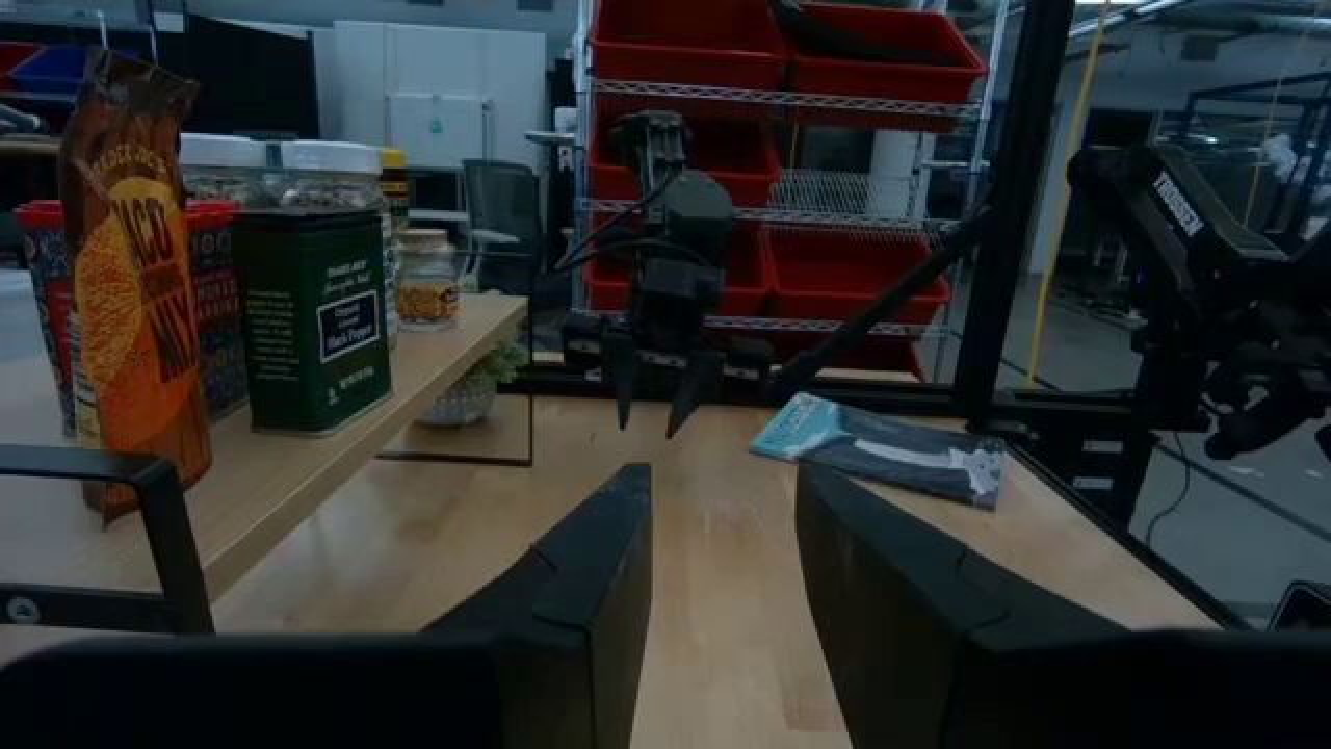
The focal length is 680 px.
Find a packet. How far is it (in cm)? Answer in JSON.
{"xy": [140, 415], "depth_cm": 18.9}
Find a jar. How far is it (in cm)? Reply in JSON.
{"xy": [427, 283], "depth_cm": 40.4}
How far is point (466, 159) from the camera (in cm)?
447.7
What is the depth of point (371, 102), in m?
4.528
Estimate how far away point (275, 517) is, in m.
0.199
